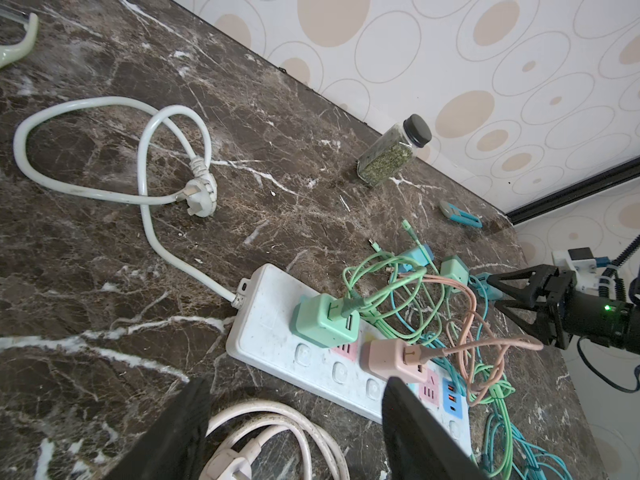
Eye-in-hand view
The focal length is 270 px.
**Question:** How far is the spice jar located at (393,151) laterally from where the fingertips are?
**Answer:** 14.4 centimeters right

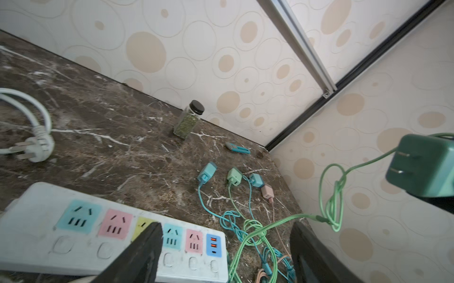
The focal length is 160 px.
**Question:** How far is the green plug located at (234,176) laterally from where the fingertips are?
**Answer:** 3.3 centimeters right

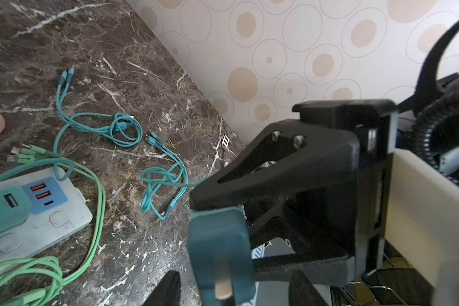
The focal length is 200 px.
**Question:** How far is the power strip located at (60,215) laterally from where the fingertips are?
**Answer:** 19.8 centimeters left

